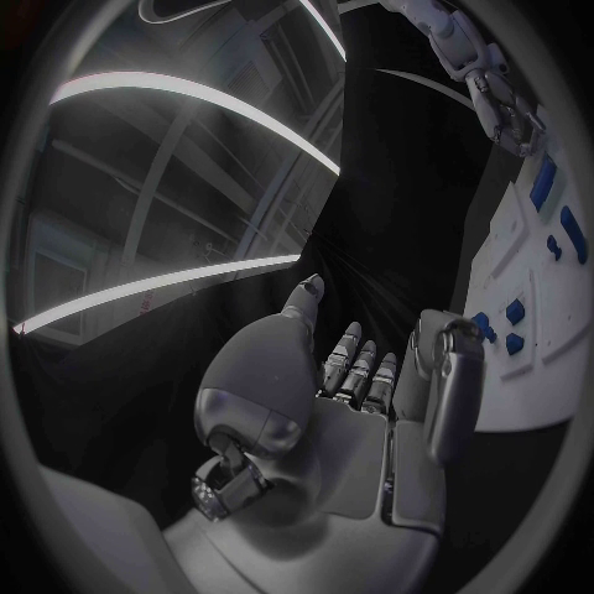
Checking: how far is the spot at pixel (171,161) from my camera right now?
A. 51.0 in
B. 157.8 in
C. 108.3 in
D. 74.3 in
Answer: A
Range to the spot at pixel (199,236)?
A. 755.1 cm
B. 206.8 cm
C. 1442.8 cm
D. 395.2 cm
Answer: B
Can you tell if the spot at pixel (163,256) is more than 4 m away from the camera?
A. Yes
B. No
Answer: B
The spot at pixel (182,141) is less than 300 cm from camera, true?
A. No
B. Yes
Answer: B
